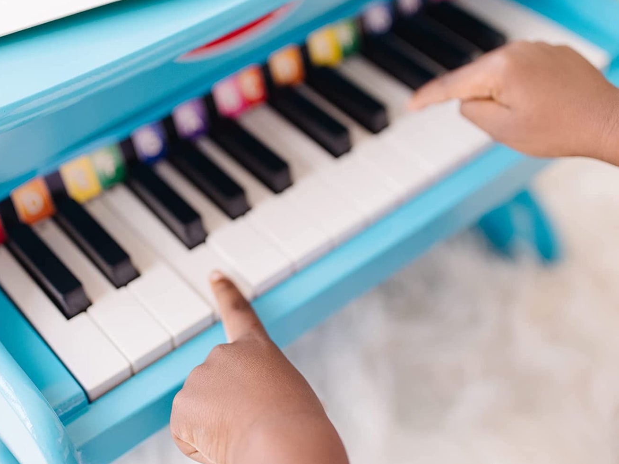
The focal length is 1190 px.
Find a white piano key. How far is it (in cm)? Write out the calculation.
Pixel: (110, 304)
Endpoints: (40, 222), (157, 358)
Size in pixels = sqrt((157 - 40)**2 + (358 - 222)**2) = 179 px
Actual size ~ 7.4 cm
Depth = focal length * actual size / size in pixels = 1190 * 7.4 / 179 = 49.2 cm
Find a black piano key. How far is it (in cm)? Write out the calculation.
Pixel: (47, 270)
Endpoints: (11, 227), (82, 312)
Size in pixels = sqrt((82 - 11)**2 + (312 - 227)**2) = 111 px
Actual size ~ 4.6 cm
Depth = focal length * actual size / size in pixels = 1190 * 4.6 / 111 = 49.3 cm
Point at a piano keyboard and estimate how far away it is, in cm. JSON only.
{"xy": [238, 193], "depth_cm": 52.5}
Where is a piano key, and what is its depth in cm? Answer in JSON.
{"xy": [59, 329], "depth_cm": 48.5}
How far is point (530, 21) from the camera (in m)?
0.62
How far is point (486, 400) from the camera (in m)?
0.68
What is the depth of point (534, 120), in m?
0.53
